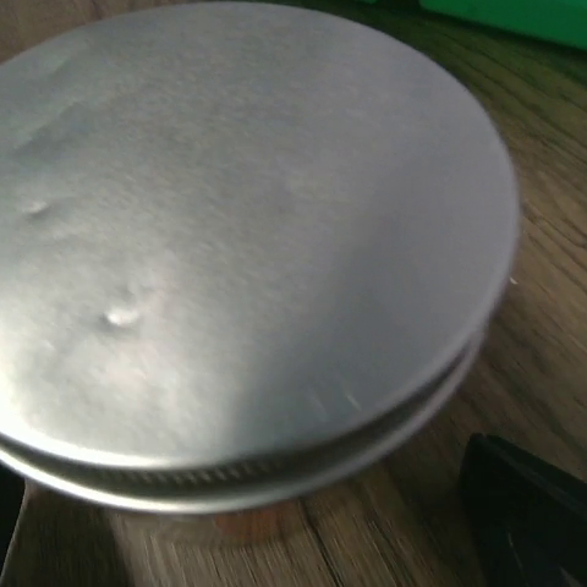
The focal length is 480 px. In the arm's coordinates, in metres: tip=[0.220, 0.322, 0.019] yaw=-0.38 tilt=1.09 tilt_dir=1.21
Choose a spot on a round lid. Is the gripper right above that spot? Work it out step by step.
Round lid: pixel (201, 232)
Spot straight below the gripper: (240, 465)
Gap right in the picture ~ -0.002 m
Gap up in the picture ~ 0.009 m
Picture right, in the arm's axes = (cos(yaw), sin(yaw)) = (cos(-0.38), sin(-0.38)) = (0.929, -0.371)
Picture up, in the arm's axes = (-sin(yaw), cos(yaw)) = (0.371, 0.929)
Move = gap right * picture right + gap up * picture up = -0.002 * (0.929, -0.371) + 0.009 * (0.371, 0.929) = (0.001, 0.009) m
Target = tip + move = (0.220, 0.322) + (0.001, 0.009) = (0.221, 0.331) m
Length of the move = sqrt(0.001**2 + 0.009**2) = 0.009 m
Lined up (within 0.02 m)? 0.009 < 0.02, so yes
